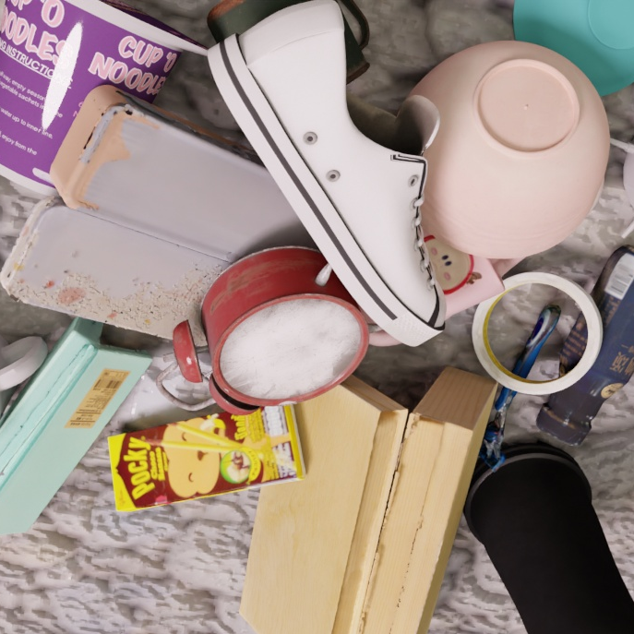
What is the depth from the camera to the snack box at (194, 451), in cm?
65.2
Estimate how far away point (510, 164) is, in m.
0.53
